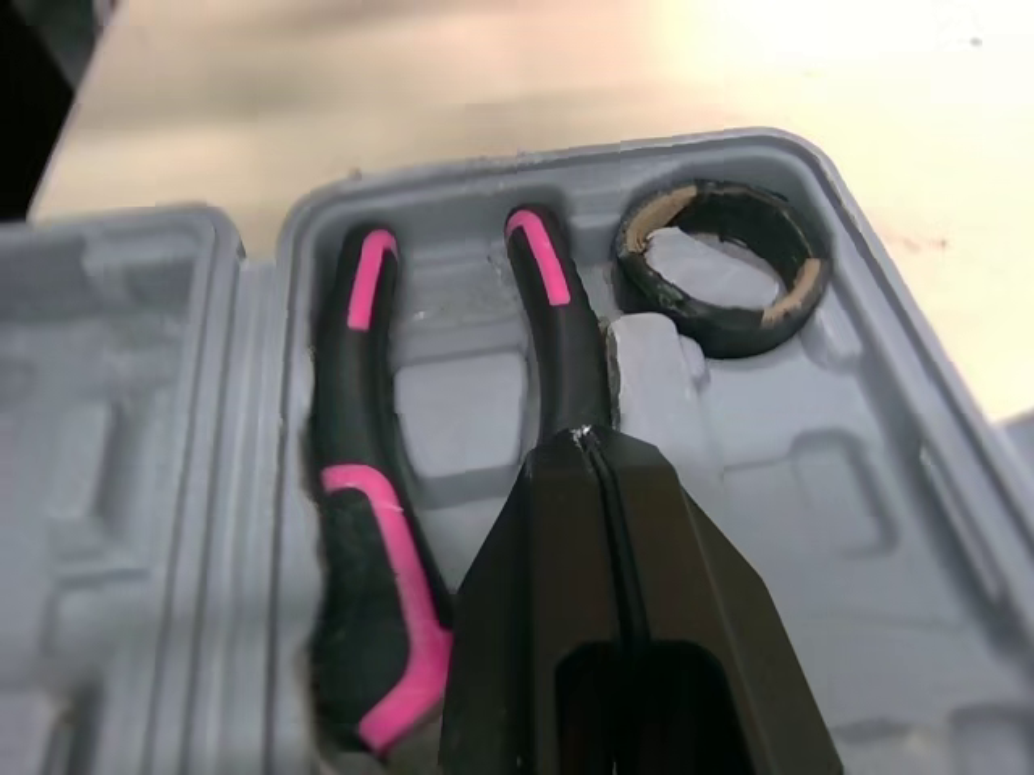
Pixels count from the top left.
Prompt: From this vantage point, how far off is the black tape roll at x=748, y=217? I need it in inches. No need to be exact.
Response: I'd say 5 in.

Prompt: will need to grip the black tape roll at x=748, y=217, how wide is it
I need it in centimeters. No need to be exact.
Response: It measures about 4 cm.

